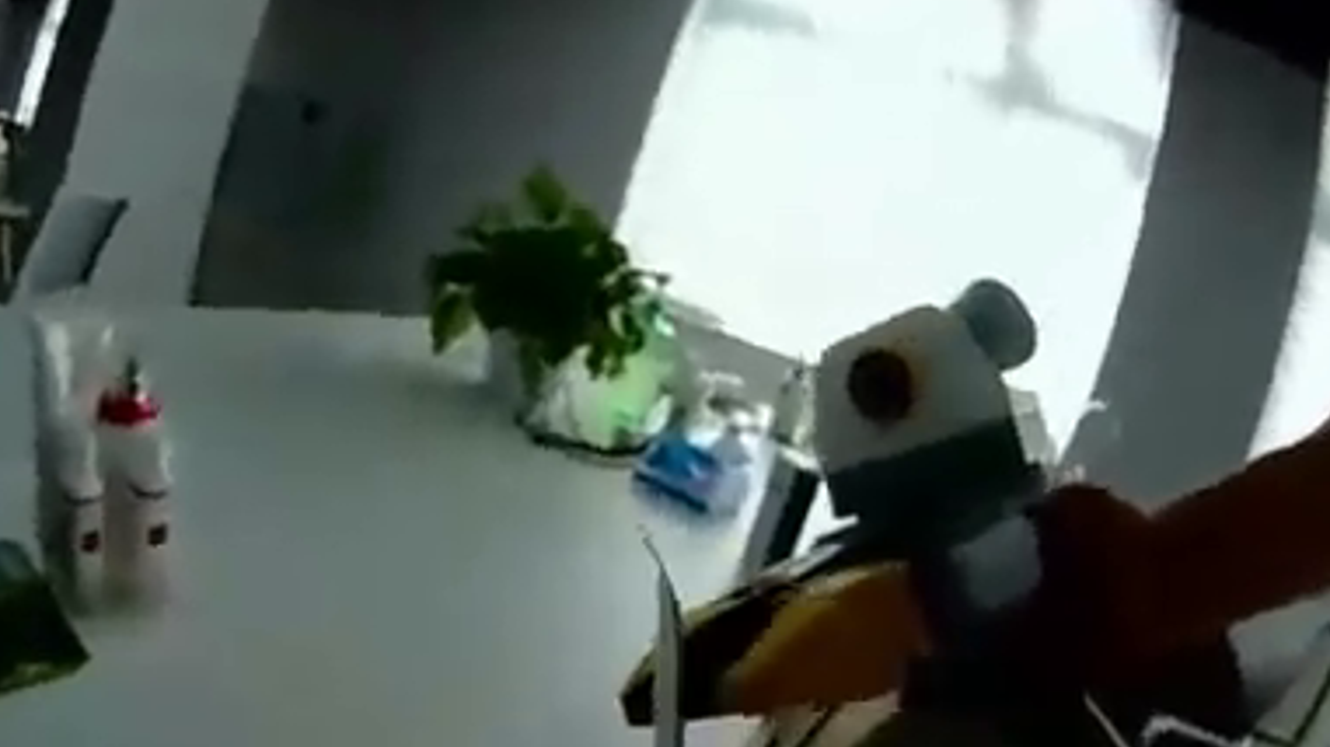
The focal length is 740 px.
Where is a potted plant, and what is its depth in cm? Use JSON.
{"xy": [539, 274], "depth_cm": 114.5}
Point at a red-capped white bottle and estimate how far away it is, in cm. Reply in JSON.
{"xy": [137, 452], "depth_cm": 37.5}
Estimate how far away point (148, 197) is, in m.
2.284
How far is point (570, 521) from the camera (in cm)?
81.1
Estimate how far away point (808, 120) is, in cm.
245.7
